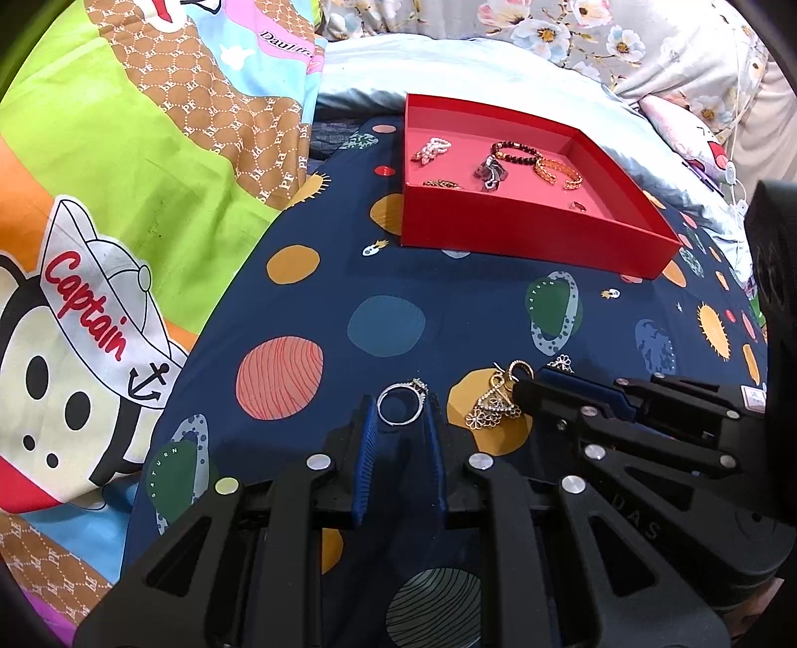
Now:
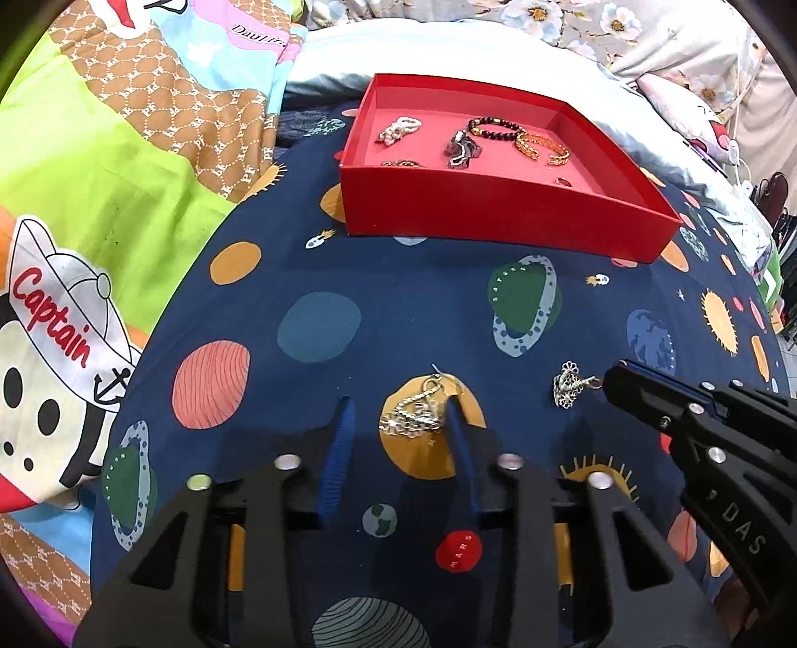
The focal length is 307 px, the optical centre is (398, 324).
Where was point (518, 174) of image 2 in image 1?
[541, 198]
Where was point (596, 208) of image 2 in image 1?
[607, 230]
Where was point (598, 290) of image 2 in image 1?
[611, 302]
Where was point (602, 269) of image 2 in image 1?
[613, 284]
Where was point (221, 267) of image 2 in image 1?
[279, 268]
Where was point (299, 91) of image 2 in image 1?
[329, 104]
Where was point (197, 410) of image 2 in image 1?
[268, 402]
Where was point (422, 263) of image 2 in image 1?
[468, 274]
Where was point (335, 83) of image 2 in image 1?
[365, 98]
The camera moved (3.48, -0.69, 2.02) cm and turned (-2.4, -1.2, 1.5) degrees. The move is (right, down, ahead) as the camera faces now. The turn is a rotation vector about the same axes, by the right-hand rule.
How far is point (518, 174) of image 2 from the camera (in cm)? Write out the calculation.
In image 1: (541, 198)
Lens distortion: too large to triangulate
Estimated depth ≈ 22.9 cm
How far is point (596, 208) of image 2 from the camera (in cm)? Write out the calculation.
In image 1: (607, 230)
Lens distortion: too large to triangulate
Estimated depth ≈ 14.6 cm
